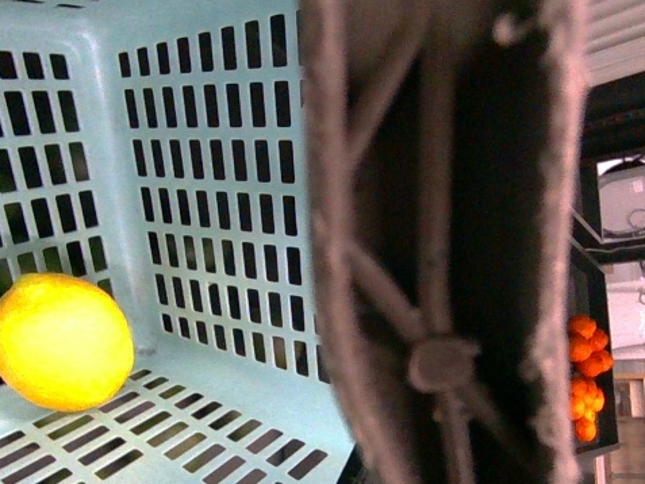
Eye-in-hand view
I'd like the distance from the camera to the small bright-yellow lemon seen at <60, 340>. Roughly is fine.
26 centimeters

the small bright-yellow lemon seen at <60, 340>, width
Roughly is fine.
7 centimeters

